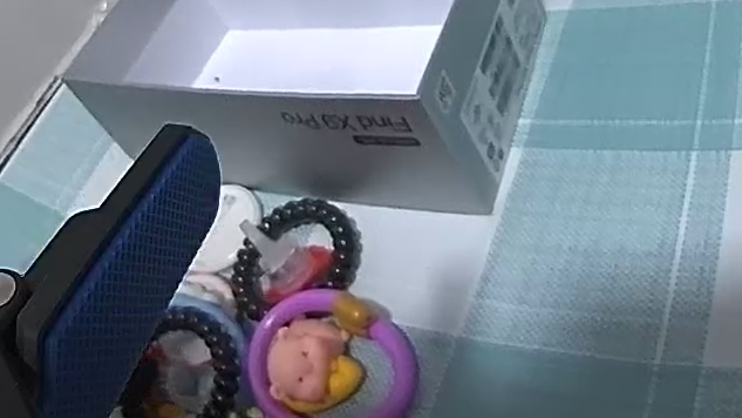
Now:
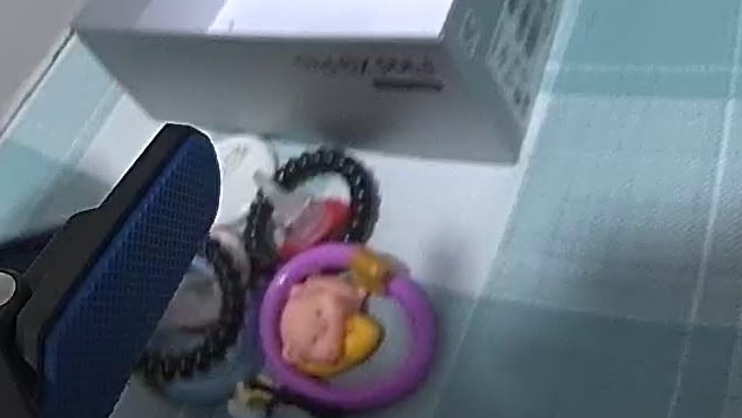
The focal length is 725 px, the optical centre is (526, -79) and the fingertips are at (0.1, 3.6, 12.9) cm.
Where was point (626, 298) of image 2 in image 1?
[595, 340]
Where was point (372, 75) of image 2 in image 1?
[352, 131]
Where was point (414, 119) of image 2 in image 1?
[392, 172]
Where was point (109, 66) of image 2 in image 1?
[97, 116]
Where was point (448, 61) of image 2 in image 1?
[424, 118]
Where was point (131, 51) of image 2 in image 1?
[119, 102]
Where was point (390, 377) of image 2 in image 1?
[373, 414]
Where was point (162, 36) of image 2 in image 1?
[149, 90]
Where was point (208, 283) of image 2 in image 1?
[192, 337]
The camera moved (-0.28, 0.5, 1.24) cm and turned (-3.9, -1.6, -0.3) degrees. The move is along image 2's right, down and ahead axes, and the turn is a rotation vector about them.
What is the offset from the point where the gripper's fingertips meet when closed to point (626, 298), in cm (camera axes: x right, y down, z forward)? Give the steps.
Match in image 1: (595, 340)
Lens distortion: too large to triangulate
Depth ~ 17.5 cm
Right of the camera ~ 2.7 cm
Down from the camera ~ 10.1 cm
Offset = (right, down, depth) - fingertips = (2.7, 10.1, 17.5) - (0.1, 3.6, 12.9) = (2.6, 6.5, 4.6) cm
Is that point where the fingertips would close? no
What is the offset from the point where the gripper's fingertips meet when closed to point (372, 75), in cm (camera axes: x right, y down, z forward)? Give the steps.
Match in image 1: (352, 131)
Lens distortion: small
Without the rotation = (352, 131) rotated by (3.9, 1.6, 0.3) degrees = (375, 77)
Parallax in x = 375 - 372 = 3 px, too small to triangulate
Depth ~ 20.5 cm
Right of the camera ~ -4.5 cm
Down from the camera ~ 4.5 cm
Offset = (right, down, depth) - fingertips = (-4.5, 4.5, 20.5) - (0.1, 3.6, 12.9) = (-4.6, 0.9, 7.6) cm
Is that point where the fingertips would close? no
